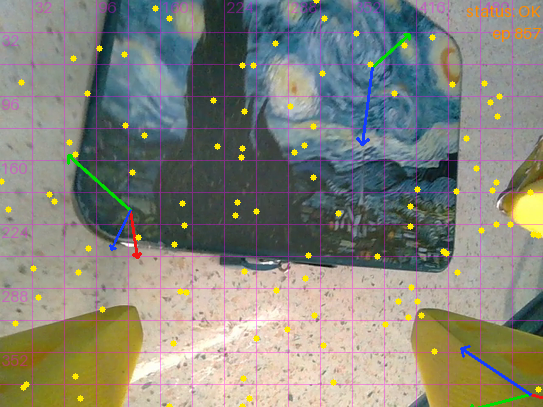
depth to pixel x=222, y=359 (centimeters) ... 17.8
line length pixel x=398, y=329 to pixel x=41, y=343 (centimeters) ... 25.1
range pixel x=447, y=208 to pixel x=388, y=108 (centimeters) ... 6.3
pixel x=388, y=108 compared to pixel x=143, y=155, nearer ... pixel x=143, y=155
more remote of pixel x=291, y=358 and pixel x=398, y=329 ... pixel x=398, y=329
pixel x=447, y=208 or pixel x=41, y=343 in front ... pixel x=41, y=343
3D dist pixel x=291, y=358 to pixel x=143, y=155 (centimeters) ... 16.4
